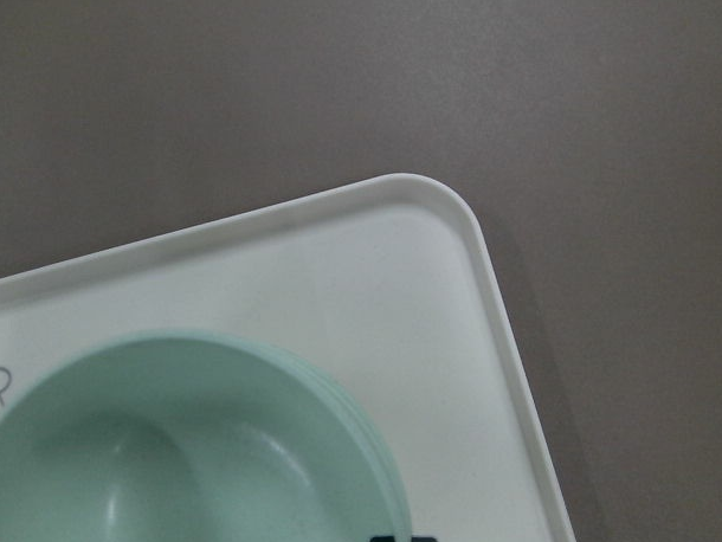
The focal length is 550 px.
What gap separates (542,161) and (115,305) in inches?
7.95

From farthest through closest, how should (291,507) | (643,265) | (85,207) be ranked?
(85,207) → (643,265) → (291,507)

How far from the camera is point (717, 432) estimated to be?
8.78 inches

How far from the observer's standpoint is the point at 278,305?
0.240 m

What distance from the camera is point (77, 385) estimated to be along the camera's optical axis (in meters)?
0.193

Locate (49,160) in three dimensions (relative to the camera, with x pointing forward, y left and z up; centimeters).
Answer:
(26.1, 15.0, 5.3)

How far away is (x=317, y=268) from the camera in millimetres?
242

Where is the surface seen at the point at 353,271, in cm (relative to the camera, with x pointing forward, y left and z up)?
(24.0, 0.3, 0.0)

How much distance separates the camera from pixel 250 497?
0.214 m

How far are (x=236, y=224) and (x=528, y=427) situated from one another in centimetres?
15.0

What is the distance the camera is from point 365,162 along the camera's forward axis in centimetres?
25.0

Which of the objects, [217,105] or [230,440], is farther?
[217,105]

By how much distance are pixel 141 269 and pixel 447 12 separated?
18.6 centimetres

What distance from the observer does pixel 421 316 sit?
235 mm

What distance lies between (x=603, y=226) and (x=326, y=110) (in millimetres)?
135

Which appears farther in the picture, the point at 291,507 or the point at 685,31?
the point at 685,31

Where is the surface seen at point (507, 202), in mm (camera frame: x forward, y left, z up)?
(243, -65, 30)

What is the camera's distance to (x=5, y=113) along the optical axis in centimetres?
26.7

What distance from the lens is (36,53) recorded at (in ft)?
0.888

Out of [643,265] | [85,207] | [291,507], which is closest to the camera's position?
[291,507]

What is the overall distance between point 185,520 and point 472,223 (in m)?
0.166

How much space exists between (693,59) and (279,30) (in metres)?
0.191
